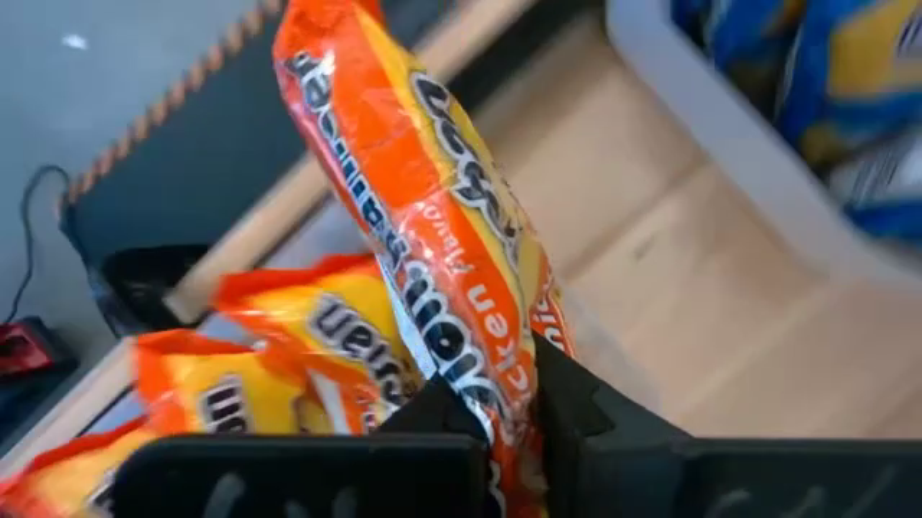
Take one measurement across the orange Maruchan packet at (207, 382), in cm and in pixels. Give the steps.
Physical span ≈ 5.5 cm
Edge pixels: (137, 382), (307, 382)
Apparent span = 307 - 137 = 170 px
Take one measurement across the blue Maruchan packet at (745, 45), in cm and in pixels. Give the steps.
Physical span ≈ 3.1 cm
Edge pixels: (703, 33), (787, 58)
Apparent span = √((787 - 703)² + (58 - 33)²) = 88 px
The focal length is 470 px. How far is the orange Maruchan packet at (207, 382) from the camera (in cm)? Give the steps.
Distance from the camera = focal length · physical span / apparent span = 470 · 5.5 / 170 = 15.2 cm
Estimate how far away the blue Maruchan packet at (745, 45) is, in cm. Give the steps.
Distance from the camera = focal length · physical span / apparent span = 470 · 3.1 / 88 = 16.6 cm
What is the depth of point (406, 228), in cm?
8.2
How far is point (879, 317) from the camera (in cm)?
22.2
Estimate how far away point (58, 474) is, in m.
0.154
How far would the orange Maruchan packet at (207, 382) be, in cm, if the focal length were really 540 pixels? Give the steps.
Distance from the camera = focal length · physical span / apparent span = 540 · 5.5 / 170 = 17.5 cm
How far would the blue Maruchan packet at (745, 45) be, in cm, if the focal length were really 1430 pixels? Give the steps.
Distance from the camera = focal length · physical span / apparent span = 1430 · 3.1 / 88 = 50.4 cm
